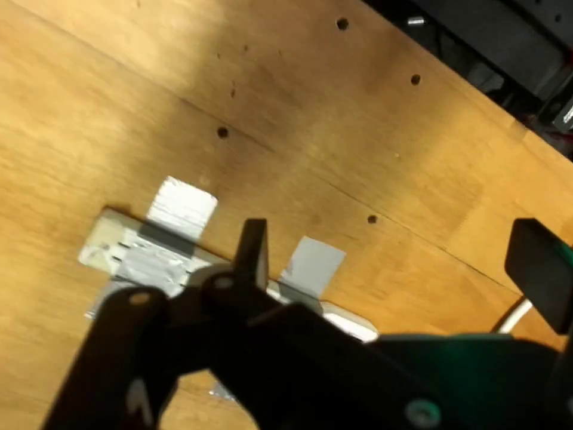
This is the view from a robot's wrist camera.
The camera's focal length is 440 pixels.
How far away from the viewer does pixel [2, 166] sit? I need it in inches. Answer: 14.3 in
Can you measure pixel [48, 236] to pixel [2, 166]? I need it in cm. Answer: 6.4 cm
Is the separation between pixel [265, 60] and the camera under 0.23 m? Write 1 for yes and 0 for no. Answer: 0
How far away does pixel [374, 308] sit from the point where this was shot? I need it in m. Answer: 0.445 m
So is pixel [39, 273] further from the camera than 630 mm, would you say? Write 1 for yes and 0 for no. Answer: 0
